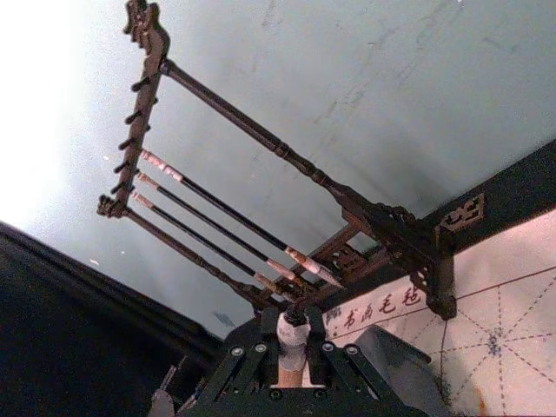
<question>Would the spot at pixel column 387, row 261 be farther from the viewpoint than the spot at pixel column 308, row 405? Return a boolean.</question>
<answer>true</answer>
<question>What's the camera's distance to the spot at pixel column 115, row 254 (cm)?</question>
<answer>90.0 cm</answer>
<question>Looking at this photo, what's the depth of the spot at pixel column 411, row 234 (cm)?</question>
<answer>32.3 cm</answer>
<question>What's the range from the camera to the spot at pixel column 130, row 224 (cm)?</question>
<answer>75.8 cm</answer>
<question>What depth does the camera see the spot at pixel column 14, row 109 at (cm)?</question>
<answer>59.7 cm</answer>
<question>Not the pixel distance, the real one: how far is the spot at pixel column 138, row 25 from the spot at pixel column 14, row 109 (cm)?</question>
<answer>47.8 cm</answer>
